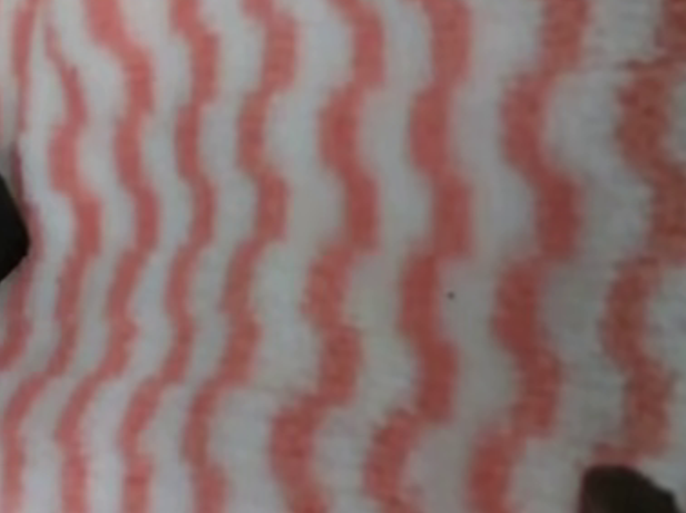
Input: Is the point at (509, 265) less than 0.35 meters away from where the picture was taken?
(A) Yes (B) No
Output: A
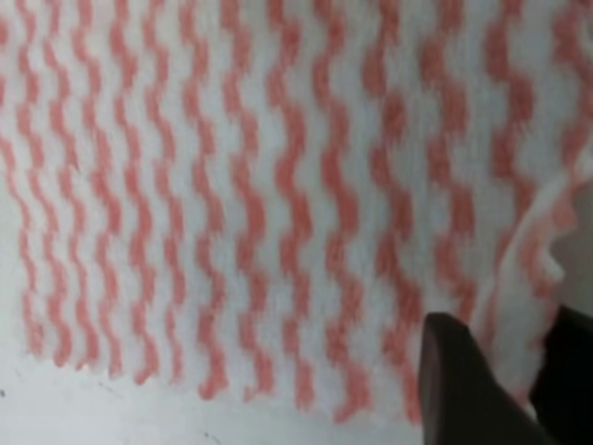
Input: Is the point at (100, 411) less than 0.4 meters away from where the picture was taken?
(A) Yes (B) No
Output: A
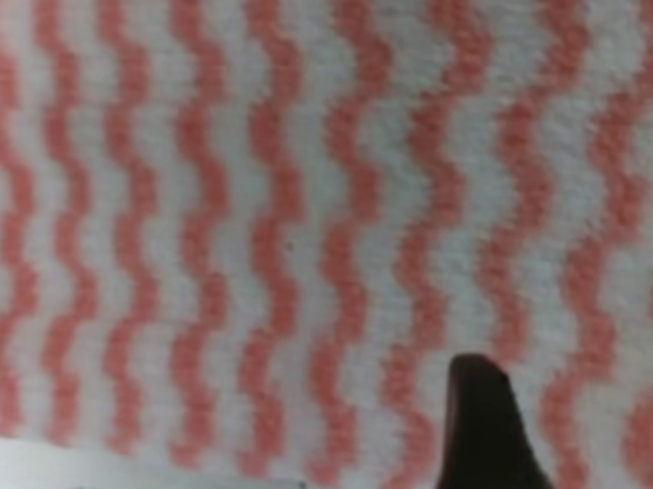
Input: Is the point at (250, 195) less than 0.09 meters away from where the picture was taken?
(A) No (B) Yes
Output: A
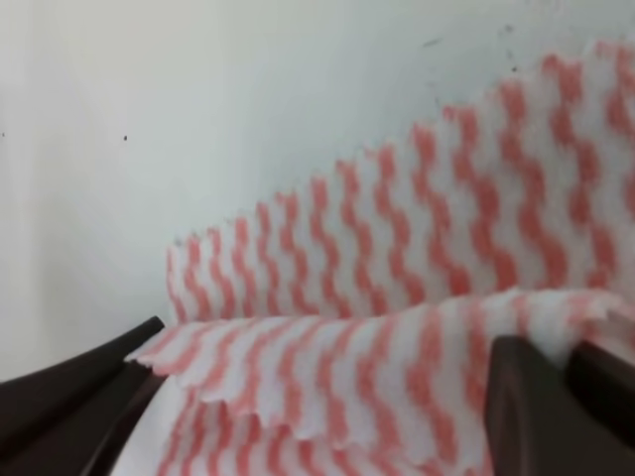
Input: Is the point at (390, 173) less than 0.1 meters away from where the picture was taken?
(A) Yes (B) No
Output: B
